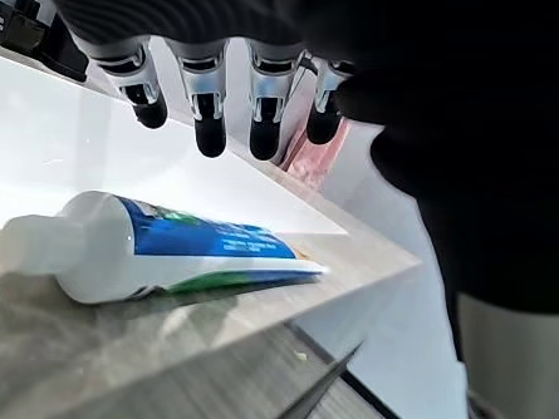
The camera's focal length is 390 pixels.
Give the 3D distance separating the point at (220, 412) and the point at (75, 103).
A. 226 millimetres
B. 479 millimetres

B

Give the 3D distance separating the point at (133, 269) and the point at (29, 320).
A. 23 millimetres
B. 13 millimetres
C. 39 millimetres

C

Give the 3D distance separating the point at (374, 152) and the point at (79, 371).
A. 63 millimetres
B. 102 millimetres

B

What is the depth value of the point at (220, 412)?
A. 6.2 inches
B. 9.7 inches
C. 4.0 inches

C

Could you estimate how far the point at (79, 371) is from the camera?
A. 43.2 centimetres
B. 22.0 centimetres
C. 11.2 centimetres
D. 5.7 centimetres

C

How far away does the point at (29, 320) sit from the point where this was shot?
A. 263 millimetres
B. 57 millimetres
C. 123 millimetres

C

